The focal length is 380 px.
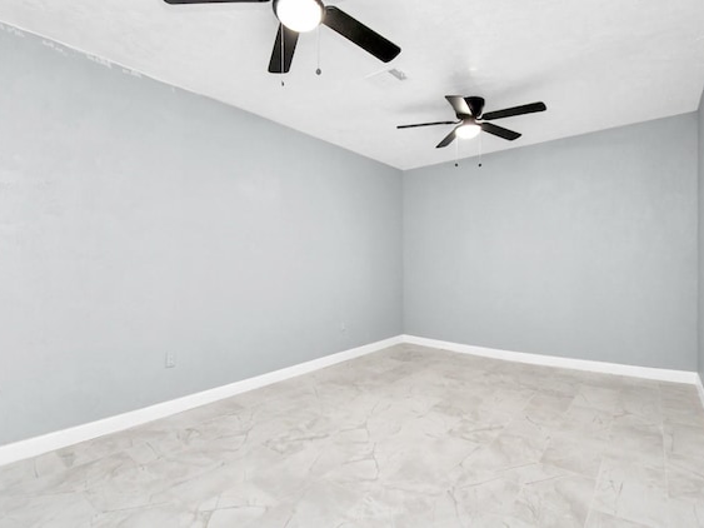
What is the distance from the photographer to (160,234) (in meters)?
3.25

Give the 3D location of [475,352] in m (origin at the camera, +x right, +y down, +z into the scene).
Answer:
(1.75, 1.24, 5.27)

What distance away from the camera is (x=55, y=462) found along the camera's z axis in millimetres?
2511

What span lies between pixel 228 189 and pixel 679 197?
4648 mm

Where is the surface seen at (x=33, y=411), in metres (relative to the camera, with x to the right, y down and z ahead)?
(-2.15, 0.99, 2.61)

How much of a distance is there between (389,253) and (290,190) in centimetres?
208

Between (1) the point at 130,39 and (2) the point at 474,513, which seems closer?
(2) the point at 474,513

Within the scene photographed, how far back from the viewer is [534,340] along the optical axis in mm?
4777

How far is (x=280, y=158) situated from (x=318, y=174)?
0.60m

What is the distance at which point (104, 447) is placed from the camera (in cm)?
269

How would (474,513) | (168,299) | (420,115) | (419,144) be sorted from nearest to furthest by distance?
(474,513)
(168,299)
(420,115)
(419,144)

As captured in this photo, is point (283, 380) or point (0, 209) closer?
point (0, 209)

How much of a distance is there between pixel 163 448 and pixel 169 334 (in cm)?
95

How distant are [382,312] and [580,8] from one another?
4209 mm

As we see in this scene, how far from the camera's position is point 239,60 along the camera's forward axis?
115 inches

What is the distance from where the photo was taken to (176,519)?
1.91 metres

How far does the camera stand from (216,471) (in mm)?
2363

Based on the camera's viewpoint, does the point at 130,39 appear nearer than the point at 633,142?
Yes

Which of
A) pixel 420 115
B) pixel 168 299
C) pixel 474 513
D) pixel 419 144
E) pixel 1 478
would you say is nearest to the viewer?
pixel 474 513

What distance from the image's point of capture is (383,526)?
6.00ft

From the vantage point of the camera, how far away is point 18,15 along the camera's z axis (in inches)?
97.7

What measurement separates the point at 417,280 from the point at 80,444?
14.7 ft

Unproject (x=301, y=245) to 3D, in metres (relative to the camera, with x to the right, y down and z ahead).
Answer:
(-0.59, -0.21, 4.47)
